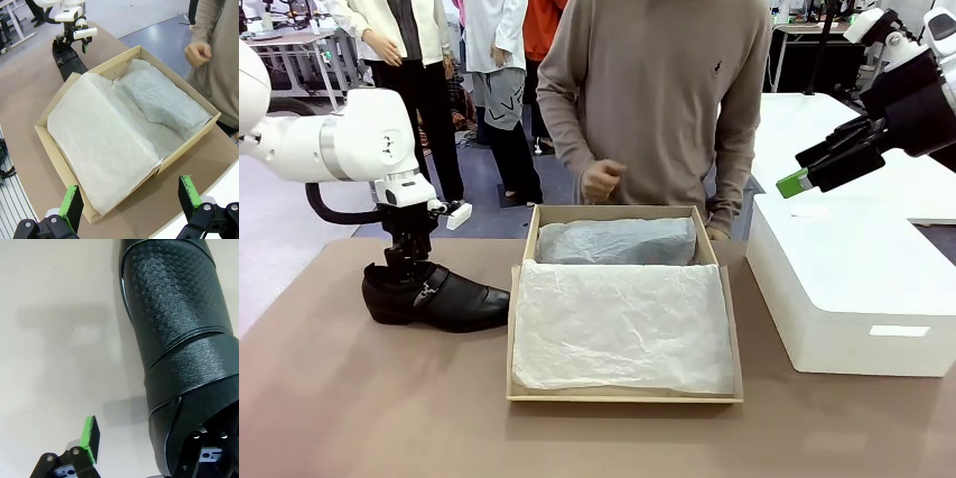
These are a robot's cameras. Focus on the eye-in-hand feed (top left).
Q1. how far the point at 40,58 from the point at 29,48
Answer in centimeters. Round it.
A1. 198

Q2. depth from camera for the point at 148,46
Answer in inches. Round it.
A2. 83

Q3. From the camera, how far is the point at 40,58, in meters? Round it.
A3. 0.76

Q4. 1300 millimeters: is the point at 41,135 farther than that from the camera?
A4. no

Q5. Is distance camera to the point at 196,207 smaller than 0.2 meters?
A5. yes

